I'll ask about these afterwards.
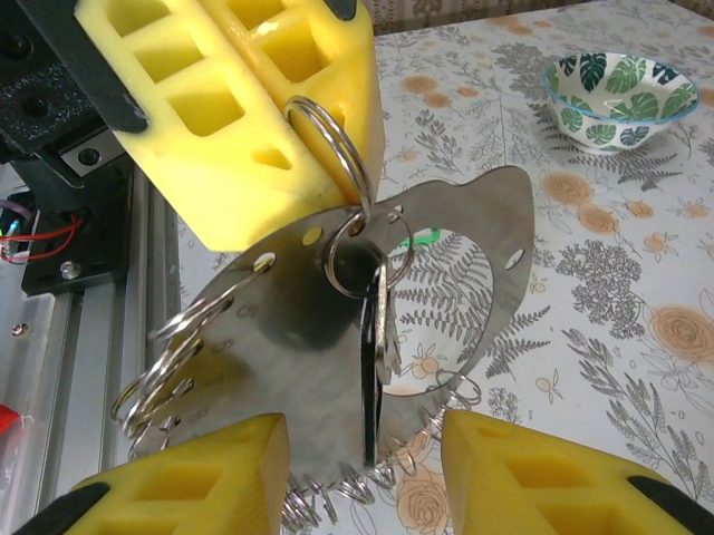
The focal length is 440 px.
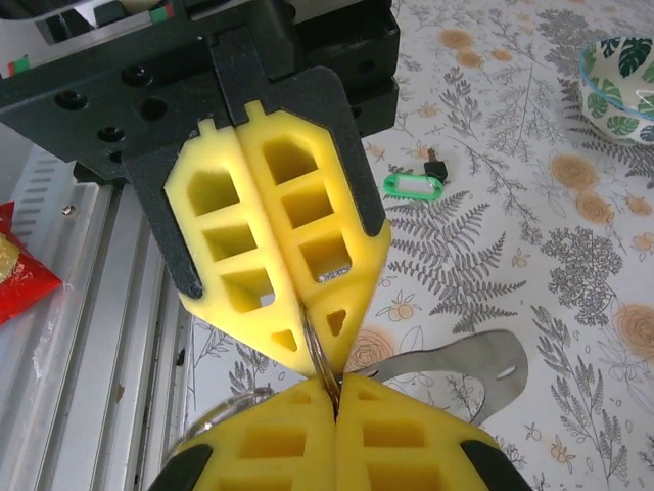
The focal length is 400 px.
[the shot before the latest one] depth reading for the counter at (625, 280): 30.2 cm.
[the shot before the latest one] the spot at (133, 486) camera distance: 6.3 cm.
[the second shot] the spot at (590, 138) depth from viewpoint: 37.2 cm.
